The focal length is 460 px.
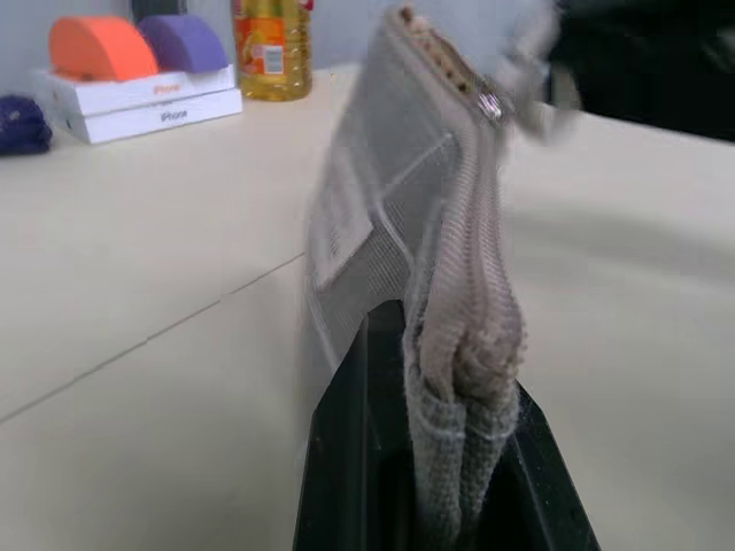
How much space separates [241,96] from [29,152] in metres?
0.268

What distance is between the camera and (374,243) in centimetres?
11.8

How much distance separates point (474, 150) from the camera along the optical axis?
0.091 meters

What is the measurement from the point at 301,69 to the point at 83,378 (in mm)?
508

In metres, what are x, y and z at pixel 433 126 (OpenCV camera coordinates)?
(0.016, -0.037, 0.110)

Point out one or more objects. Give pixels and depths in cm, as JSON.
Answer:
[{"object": "zipper teeth", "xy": [478, 231], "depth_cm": 7.0}]

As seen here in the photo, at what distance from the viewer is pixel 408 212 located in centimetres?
10.9

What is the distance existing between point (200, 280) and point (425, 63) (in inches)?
7.59

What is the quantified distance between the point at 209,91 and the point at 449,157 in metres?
0.493

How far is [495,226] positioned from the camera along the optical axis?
2.94 inches

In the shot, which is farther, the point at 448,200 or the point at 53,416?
the point at 53,416

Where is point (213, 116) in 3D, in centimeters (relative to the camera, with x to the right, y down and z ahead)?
(-17.8, -18.8, 52.5)

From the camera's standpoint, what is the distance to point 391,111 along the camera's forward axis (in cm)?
13.1

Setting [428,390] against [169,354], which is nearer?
[428,390]

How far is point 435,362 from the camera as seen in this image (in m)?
0.057

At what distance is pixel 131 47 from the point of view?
45.2cm

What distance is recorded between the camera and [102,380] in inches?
7.87

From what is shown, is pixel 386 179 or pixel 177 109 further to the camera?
pixel 177 109
